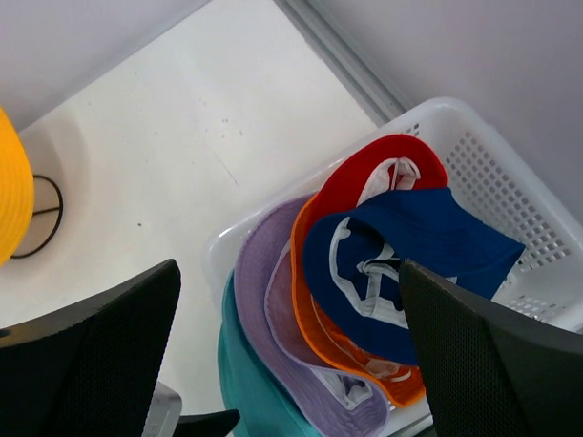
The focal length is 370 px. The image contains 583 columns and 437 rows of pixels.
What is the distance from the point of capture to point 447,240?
0.37 metres

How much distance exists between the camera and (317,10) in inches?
24.61

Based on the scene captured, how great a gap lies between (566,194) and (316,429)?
33.8 cm

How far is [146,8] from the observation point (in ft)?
2.07

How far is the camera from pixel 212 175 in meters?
0.56

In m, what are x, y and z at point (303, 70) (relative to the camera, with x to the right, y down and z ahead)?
(0.019, -0.231, 0.583)

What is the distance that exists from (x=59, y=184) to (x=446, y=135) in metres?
0.60

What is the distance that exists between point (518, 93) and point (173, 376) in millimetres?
523

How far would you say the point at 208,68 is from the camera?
2.037 ft

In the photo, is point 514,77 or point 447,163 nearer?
point 514,77

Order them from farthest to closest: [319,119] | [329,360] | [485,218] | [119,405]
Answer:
[319,119] → [485,218] → [329,360] → [119,405]

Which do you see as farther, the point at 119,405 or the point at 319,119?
the point at 319,119

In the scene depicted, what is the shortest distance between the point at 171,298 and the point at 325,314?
0.735 ft

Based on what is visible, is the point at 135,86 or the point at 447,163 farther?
the point at 135,86

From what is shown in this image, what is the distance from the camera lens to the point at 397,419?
332mm

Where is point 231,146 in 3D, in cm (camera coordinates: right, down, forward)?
(-9.2, -11.0, 57.2)

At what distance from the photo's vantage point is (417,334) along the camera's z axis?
128 mm

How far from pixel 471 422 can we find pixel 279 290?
290mm

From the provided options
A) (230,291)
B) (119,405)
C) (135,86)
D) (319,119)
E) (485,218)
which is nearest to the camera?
(119,405)

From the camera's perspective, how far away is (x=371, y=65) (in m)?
0.58

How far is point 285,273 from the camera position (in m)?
0.38

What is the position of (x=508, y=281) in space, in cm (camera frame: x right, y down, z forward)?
(25.6, 7.5, 43.5)

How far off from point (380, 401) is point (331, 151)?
0.33m
